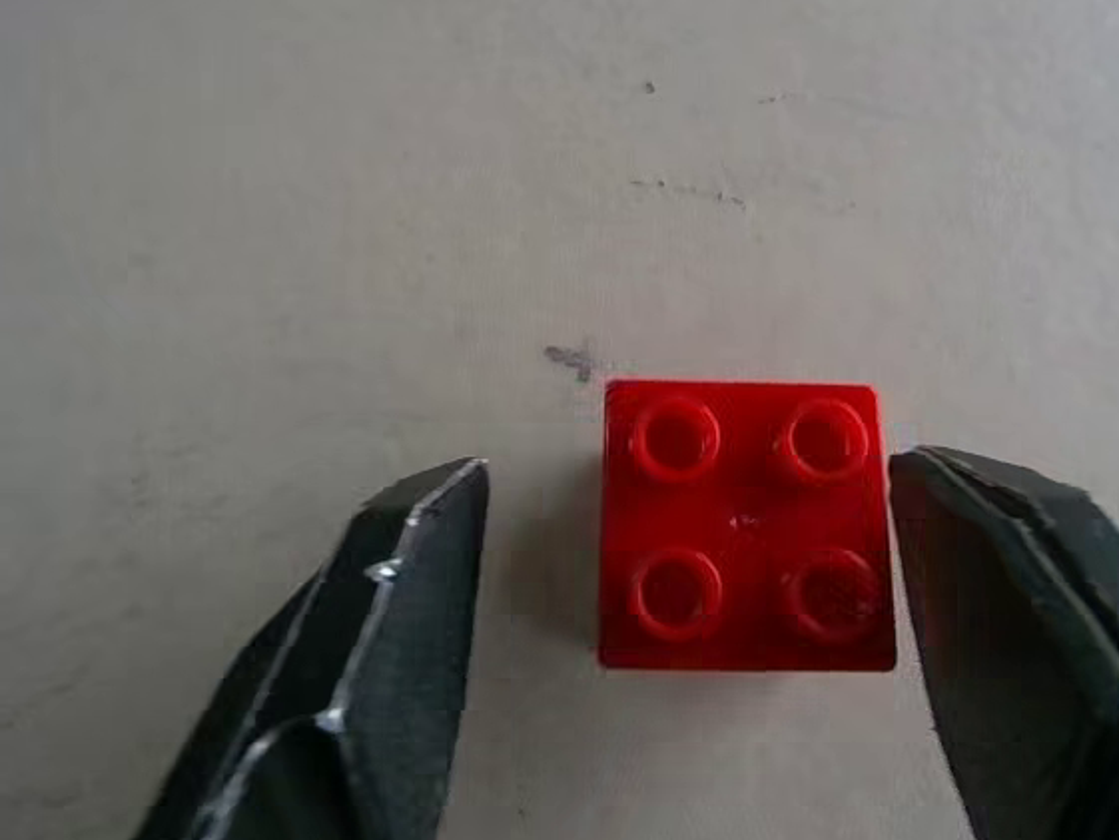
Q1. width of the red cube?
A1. 3.5 centimeters

